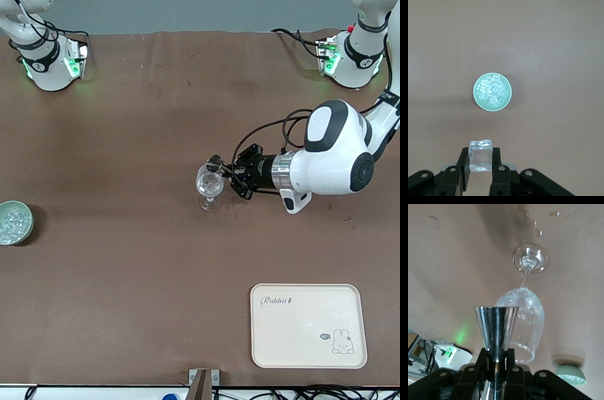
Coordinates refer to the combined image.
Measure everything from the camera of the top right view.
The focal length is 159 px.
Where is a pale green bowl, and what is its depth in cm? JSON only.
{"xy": [508, 92], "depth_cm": 55.8}
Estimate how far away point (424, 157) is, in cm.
66.8
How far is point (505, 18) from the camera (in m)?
0.560
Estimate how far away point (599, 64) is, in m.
0.557
